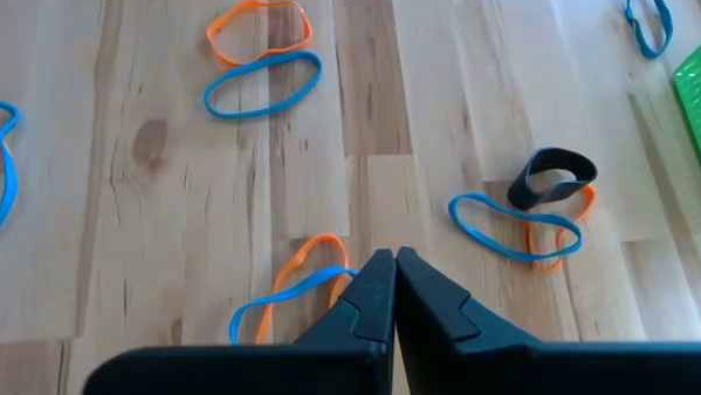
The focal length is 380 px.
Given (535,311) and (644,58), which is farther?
(644,58)

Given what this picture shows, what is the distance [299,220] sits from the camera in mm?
214

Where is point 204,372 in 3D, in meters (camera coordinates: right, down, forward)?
(-0.013, 0.016, 0.034)

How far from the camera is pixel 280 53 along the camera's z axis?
0.244 meters

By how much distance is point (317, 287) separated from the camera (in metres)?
0.202

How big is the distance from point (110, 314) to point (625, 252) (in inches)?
11.86

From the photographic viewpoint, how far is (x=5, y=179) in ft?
0.632

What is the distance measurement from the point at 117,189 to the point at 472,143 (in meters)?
0.210

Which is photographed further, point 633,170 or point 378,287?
point 633,170

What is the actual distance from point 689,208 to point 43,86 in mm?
419

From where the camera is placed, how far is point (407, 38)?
0.265 meters

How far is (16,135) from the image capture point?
0.671 feet

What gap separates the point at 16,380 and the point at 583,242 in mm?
310

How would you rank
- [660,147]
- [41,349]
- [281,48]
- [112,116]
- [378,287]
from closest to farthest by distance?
[378,287] < [41,349] < [112,116] < [281,48] < [660,147]

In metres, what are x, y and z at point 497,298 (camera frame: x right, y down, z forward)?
(0.086, 0.059, 0.218)

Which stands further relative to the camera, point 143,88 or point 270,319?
point 143,88

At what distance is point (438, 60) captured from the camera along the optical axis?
26.3 cm

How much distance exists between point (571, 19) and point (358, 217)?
24.3 centimetres

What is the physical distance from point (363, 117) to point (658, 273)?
217 mm

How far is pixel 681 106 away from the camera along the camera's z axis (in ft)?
0.939

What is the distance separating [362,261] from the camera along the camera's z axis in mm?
212

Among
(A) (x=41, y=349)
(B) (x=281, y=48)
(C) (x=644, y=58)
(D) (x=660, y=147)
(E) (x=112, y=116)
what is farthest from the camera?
(C) (x=644, y=58)

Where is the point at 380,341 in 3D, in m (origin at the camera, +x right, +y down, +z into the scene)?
(0.005, 0.022, 0.057)
